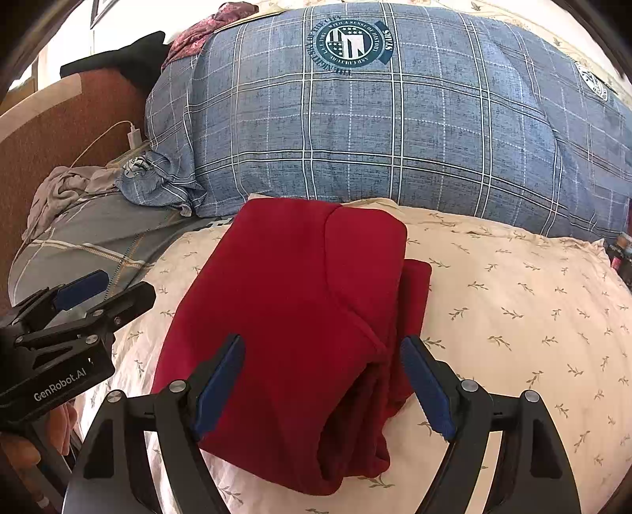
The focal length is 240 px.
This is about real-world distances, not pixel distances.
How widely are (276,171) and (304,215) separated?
0.218m

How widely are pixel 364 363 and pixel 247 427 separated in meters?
0.074

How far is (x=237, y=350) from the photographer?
0.310 ft

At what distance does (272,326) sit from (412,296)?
115 millimetres

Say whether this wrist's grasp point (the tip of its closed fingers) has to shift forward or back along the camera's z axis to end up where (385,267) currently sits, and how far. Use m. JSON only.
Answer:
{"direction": "forward", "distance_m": 0.047}

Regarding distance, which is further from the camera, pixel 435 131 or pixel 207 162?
pixel 207 162

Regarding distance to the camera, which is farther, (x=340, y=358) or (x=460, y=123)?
(x=460, y=123)

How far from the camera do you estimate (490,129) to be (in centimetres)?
27.4

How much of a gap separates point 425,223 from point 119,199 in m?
0.568

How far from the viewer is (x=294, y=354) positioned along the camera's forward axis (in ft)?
0.447

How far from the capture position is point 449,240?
0.295m

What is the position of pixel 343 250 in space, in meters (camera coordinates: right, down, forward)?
(0.018, -0.015, 0.189)

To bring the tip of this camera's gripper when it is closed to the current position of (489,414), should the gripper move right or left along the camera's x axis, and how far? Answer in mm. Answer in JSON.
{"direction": "right", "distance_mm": 51}

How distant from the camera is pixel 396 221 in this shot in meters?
0.209

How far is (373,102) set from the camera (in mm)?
320

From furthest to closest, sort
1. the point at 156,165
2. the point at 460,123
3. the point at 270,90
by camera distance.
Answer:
the point at 156,165 → the point at 270,90 → the point at 460,123

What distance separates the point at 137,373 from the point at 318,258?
219 mm

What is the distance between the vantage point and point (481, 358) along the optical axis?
0.538 ft

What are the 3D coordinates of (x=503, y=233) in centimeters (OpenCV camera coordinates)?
(28.9, -5.7, 30.1)

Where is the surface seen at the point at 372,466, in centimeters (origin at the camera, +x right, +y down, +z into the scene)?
(3.2, 11.9, 11.0)

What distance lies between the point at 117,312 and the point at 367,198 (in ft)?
1.218

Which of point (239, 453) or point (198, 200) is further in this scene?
point (198, 200)

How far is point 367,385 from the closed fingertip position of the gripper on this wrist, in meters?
0.041

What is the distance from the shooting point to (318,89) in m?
0.329

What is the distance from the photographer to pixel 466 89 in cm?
26.1

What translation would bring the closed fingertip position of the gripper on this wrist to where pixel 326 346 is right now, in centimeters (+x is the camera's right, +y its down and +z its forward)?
(0.3, 0.8, 0.8)

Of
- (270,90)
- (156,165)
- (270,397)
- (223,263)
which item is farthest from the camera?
(156,165)
